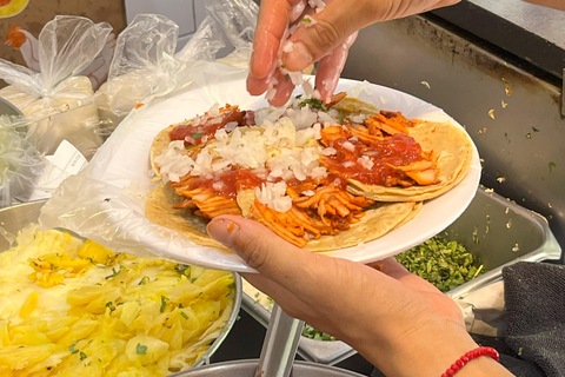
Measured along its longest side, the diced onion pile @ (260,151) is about 0.115 m.
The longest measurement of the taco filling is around 0.172 m.
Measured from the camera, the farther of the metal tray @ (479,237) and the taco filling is the metal tray.
